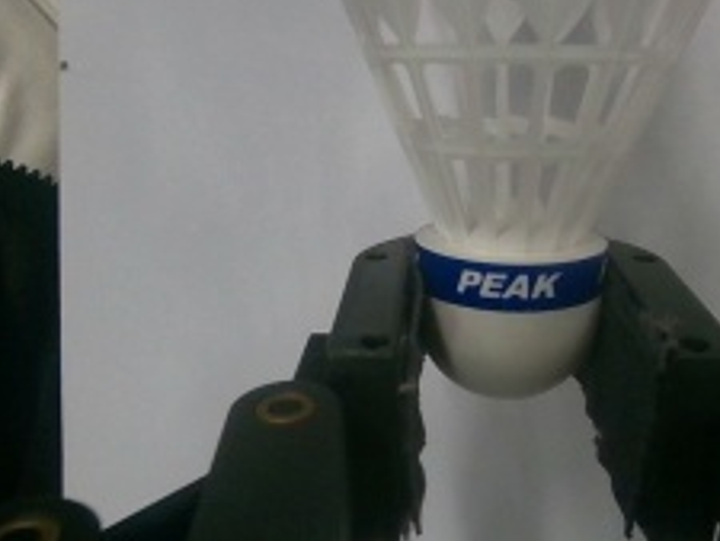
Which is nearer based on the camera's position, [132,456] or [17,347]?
[132,456]

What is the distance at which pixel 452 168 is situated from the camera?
0.07 m

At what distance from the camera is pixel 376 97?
17.7 cm

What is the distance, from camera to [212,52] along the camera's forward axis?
0.18m

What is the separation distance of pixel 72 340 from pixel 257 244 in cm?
4.9

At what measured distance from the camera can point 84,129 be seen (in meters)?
0.18

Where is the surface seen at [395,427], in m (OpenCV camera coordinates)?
(0.004, 0.016, 0.070)

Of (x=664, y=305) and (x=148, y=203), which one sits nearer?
(x=664, y=305)

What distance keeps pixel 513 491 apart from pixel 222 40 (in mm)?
134

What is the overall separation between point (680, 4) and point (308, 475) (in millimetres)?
53

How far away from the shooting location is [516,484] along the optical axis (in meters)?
0.16

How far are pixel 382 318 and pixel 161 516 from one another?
0.093ft

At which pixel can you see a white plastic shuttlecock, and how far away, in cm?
[526,84], 6.3 cm

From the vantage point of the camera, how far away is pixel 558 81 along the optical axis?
63 mm

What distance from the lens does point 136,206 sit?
6.99 inches

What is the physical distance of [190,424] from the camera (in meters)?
0.17

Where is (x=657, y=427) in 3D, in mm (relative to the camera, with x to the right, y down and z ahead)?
(30, 16, 68)

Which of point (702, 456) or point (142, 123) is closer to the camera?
point (702, 456)
